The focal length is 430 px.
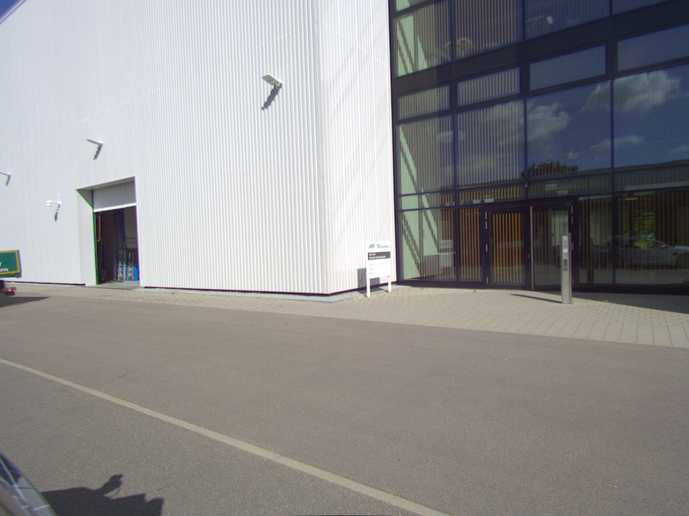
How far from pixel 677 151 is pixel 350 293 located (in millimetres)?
8843

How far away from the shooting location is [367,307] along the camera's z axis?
32.8 ft

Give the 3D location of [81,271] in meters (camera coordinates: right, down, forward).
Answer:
(-12.09, 0.60, 19.86)

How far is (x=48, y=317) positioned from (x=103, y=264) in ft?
48.1

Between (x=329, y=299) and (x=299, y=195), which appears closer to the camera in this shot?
(x=329, y=299)

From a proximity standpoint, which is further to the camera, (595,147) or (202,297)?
(202,297)

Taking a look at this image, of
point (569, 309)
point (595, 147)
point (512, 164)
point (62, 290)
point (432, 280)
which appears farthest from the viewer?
point (62, 290)

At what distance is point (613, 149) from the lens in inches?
424

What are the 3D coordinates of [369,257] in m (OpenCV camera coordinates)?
(0.68, -0.02, 11.67)

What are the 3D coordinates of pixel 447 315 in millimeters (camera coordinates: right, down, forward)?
(2032, 1108, 8462)

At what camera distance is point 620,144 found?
10.8m

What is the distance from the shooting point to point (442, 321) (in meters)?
7.95

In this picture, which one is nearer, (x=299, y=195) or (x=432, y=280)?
(x=299, y=195)

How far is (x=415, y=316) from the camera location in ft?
28.4

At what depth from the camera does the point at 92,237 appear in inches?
797

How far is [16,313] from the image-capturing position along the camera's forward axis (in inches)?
486

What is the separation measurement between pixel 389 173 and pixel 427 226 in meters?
3.36

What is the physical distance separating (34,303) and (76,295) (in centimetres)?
214

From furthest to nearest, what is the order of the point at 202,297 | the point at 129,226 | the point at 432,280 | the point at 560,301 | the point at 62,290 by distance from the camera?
the point at 129,226 > the point at 62,290 > the point at 432,280 > the point at 202,297 > the point at 560,301

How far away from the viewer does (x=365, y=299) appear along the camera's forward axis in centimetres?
1132

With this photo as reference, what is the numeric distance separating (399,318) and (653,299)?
19.1ft

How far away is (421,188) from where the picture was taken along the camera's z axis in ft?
53.6

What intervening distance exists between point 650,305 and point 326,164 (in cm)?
802
